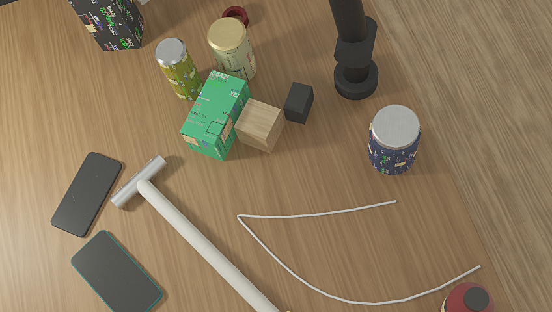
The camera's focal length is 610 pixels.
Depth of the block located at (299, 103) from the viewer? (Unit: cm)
102.7 centimeters

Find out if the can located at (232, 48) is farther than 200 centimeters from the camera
No

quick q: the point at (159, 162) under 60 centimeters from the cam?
No

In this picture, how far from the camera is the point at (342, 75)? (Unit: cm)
104.9 centimeters

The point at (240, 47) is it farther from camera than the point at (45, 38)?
No

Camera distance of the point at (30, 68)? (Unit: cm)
117.9 centimeters

